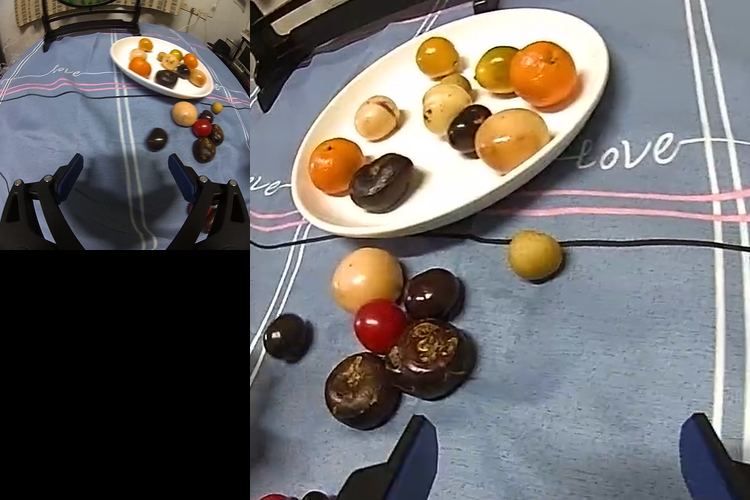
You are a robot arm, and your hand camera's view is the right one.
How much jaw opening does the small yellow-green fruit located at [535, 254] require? Approximately 0.030 m.
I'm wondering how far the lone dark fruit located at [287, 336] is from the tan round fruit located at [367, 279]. Approximately 0.075 m.
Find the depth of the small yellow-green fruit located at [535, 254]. Approximately 0.237 m.
